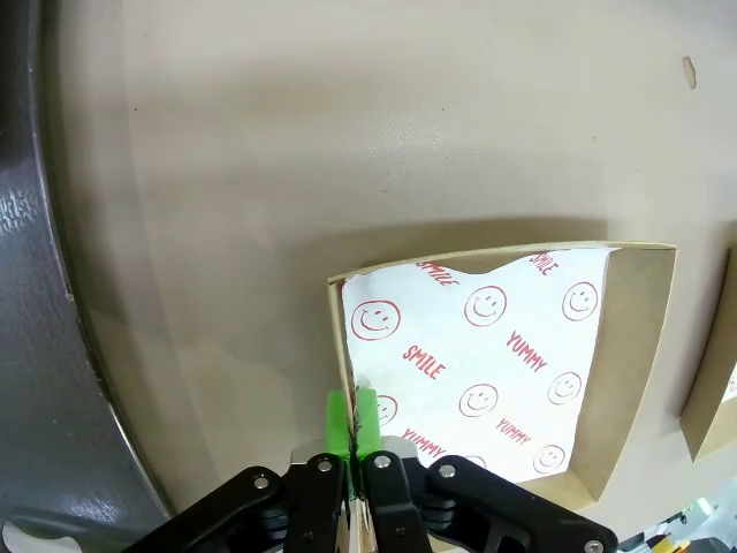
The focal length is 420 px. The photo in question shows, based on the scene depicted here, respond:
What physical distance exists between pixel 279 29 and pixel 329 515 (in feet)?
0.463

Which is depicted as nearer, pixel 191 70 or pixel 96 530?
pixel 191 70

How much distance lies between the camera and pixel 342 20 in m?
0.120

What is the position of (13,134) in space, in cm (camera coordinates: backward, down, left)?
(-11.0, -5.7, 13.1)

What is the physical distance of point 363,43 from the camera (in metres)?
0.124

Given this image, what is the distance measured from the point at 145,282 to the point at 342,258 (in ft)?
0.247

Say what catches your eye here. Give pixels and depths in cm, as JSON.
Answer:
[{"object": "dark brown tray", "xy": [46, 289], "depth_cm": 13.2}, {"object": "empty paper box", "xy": [484, 358], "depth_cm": 16.7}]

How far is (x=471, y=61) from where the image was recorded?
130 millimetres

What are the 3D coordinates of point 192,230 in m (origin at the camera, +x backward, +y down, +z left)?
(-0.139, -0.019, 0.059)

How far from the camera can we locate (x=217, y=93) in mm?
124

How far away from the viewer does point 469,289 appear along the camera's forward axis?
154 millimetres

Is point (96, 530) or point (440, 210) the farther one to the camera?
point (96, 530)

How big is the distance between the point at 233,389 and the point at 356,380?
5.1 cm

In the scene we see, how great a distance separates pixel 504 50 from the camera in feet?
0.423

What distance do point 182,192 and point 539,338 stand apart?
0.152 metres

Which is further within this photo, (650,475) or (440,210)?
(650,475)

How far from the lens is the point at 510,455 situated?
0.615 feet

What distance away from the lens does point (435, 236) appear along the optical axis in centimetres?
15.1
